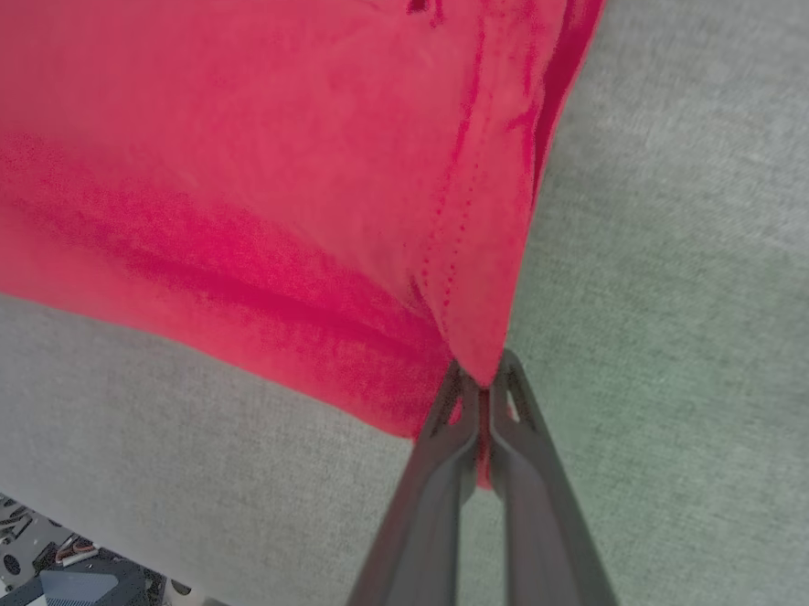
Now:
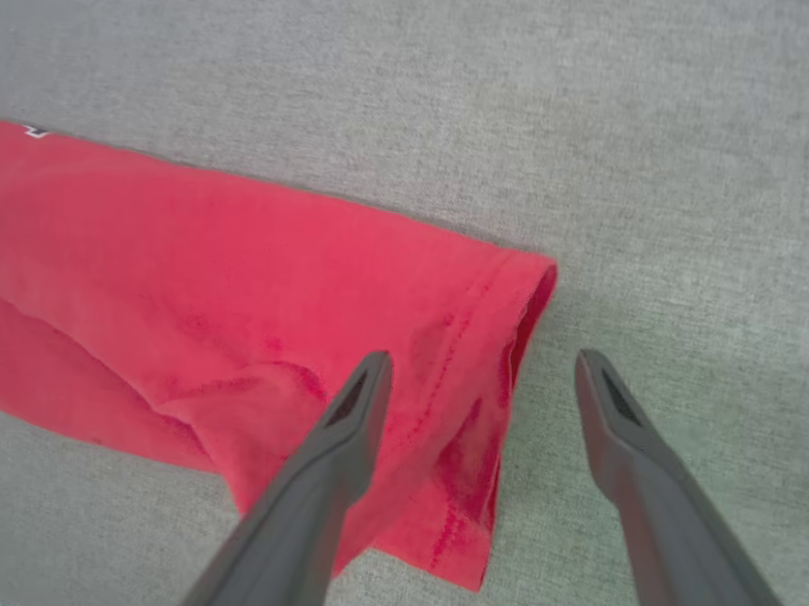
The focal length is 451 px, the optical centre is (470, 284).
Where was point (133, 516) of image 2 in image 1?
[83, 396]
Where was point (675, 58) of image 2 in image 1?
out of view
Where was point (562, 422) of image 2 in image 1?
[590, 310]
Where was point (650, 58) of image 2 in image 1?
out of view
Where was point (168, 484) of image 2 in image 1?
[118, 364]
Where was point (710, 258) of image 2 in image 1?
out of view
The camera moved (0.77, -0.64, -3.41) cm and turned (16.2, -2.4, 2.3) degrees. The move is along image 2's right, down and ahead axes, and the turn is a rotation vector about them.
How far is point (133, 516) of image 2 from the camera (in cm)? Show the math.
Match in image 1: (83, 396)
Lens distortion: too large to triangulate
Depth by eye ≈ 18.0 cm
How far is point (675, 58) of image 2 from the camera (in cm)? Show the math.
Match in image 1: out of view, so can't triangulate
Depth by eye ≈ 15.8 cm
